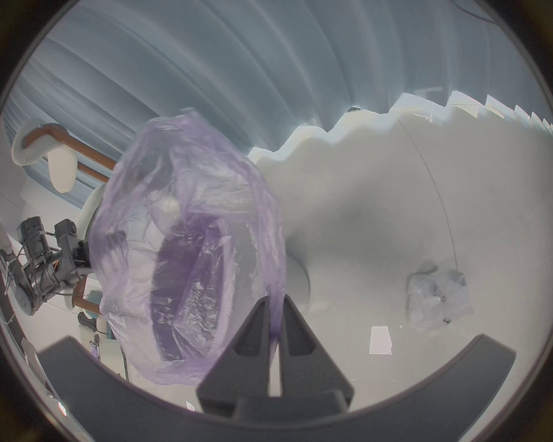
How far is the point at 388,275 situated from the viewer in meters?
0.220

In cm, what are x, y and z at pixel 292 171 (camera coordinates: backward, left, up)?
(-44.4, -5.1, 15.2)

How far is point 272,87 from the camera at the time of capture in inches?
13.13

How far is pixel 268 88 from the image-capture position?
0.333m

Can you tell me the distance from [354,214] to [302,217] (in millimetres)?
125

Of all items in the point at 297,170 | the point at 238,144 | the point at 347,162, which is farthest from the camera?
the point at 238,144

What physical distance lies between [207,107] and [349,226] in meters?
0.545

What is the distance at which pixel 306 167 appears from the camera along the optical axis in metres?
0.421

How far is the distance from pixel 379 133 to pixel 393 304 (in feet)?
1.380

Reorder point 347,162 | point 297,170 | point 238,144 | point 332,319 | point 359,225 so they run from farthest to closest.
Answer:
1. point 238,144
2. point 297,170
3. point 347,162
4. point 359,225
5. point 332,319

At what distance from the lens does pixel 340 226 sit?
30.9 cm

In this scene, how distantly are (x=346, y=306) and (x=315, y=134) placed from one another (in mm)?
496

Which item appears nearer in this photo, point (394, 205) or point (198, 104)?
point (394, 205)

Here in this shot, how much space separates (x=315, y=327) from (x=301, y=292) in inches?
3.03

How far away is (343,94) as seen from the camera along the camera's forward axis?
0.999 feet

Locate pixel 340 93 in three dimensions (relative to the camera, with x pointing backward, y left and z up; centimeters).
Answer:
(-30.1, -17.3, 33.9)

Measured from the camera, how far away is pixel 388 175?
0.932 feet

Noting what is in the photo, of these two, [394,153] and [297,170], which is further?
[297,170]

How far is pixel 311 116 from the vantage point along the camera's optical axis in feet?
1.337

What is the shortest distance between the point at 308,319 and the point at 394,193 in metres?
0.321

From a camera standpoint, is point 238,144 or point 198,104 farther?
point 238,144

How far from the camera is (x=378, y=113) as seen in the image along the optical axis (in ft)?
1.122

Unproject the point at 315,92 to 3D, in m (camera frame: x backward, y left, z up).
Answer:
(-0.308, -0.104, 0.339)
